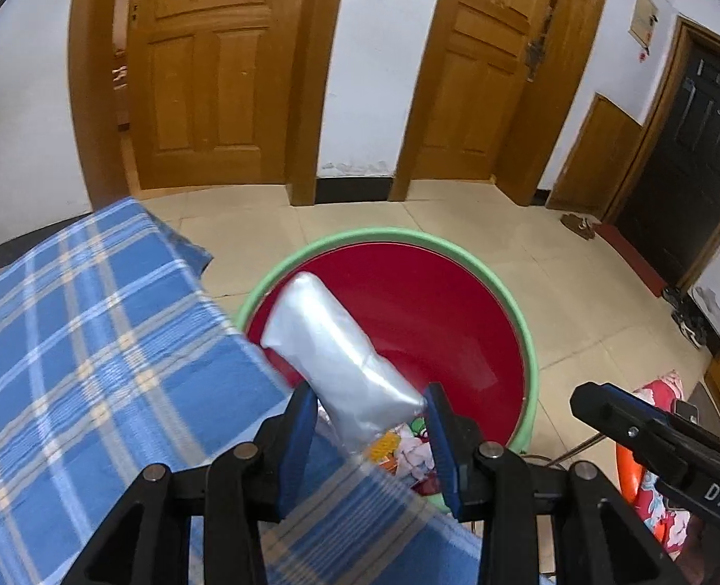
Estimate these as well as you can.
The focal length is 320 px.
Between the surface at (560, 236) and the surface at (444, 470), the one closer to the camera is the surface at (444, 470).
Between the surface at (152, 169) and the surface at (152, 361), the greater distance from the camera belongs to the surface at (152, 169).
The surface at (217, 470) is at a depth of 0.07 metres.
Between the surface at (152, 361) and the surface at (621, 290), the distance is 1.98 metres.
